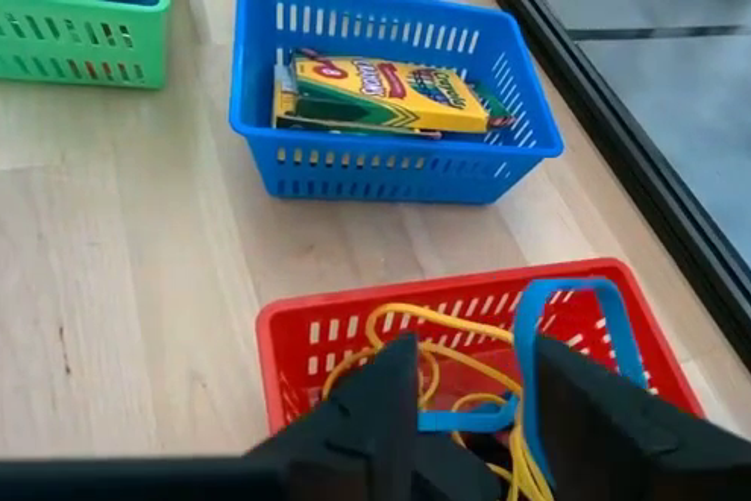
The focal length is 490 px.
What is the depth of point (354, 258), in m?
0.25
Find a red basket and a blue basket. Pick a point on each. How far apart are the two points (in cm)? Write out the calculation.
Red basket: at (308, 325), depth ≈ 17.3 cm
Blue basket: at (319, 166), depth ≈ 22.6 cm
Offset across the image ≈ 6.8 cm
Depth offset = 22.6 − 17.3 = 5.3 cm
Straight-line distance = √(offset across the image² + depth offset²) = √(6.8² + 5.3²) = 8.6 cm
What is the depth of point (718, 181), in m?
1.77
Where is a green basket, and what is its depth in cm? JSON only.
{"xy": [90, 43], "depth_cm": 23.0}
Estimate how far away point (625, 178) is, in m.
0.33
